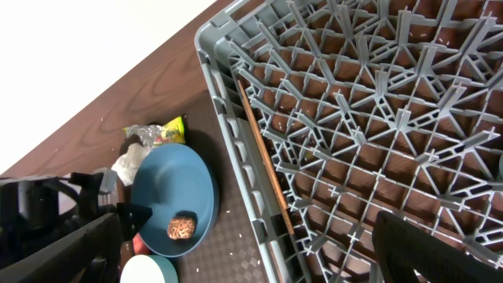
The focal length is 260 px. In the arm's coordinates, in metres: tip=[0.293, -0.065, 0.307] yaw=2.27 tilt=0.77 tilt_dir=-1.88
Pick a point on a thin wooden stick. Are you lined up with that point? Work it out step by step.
Thin wooden stick: pixel (255, 130)
Spot straight below the gripper: (350, 202)
Offset right in the image ≈ -0.139 m
Offset up in the image ≈ 0.117 m
Image right, in the arm's axes = (cos(yaw), sin(yaw)) = (cos(2.27), sin(2.27)) = (-0.644, 0.765)
Image up, in the arm's axes = (-sin(yaw), cos(yaw)) = (-0.765, -0.644)
Move = offset right × image right + offset up × image up = -0.139 × (-0.644, 0.765) + 0.117 × (-0.765, -0.644) = (0.000, -0.182) m
Goal = tip + move = (0.293, -0.065) + (0.000, -0.182) = (0.293, -0.247) m
Distance to move = √(0.000² + (-0.182)²) = 0.182 m
Lined up (within 0.02 m)? 0.182 ≥ 0.02, so no
